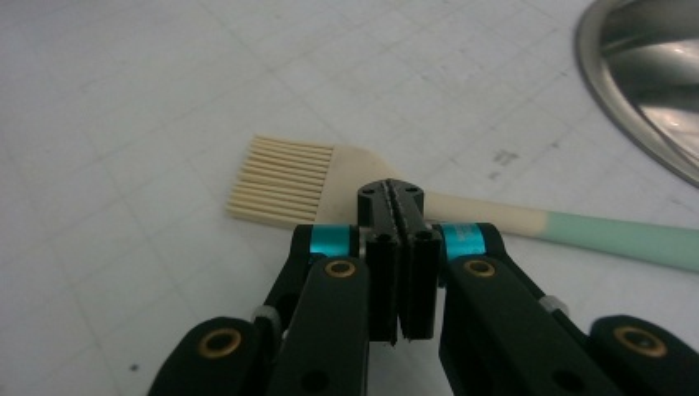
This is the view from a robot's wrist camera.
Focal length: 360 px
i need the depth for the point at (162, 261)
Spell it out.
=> one hundred eight millimetres
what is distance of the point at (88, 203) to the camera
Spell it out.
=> one hundred eighteen millimetres
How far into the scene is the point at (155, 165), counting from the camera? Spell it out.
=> one hundred twenty-six millimetres
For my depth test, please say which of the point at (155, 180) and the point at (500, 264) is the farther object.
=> the point at (155, 180)
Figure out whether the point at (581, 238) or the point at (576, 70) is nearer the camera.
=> the point at (581, 238)
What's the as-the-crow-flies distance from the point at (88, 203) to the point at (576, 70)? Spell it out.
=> one hundred ninety-seven millimetres
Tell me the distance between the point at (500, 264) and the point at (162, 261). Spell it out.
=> ninety-five millimetres
